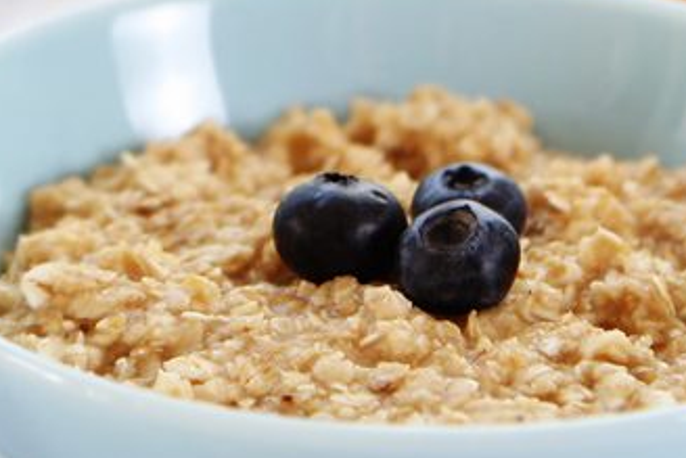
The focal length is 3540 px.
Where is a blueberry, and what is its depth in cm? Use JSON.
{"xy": [337, 229], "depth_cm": 43.5}
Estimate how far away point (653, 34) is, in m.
0.48
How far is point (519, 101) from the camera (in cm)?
49.0
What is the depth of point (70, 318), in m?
0.43
